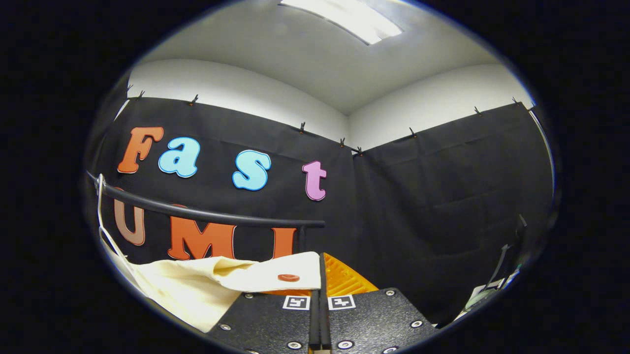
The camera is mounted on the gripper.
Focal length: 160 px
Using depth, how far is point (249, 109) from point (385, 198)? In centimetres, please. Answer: ~187.1 centimetres
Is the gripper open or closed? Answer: The gripper looks closed, with its two sides together.
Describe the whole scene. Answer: A fisheye view shows the corner of a room hung with black curtains, with large colorful letters on the left one. A dark rail runs in front of the letters, and pale cloth lies below it beside the black gripper. A bright panel shines from the pale ceiling.
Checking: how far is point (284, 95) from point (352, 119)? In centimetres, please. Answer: ~127.4 centimetres
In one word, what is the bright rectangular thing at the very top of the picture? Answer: Light
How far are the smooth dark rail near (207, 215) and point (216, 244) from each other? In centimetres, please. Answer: ~57.7 centimetres
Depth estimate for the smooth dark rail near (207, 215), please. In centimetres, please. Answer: ~19.5 centimetres
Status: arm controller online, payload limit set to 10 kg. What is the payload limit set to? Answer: The payload limit is set to 10 kg.
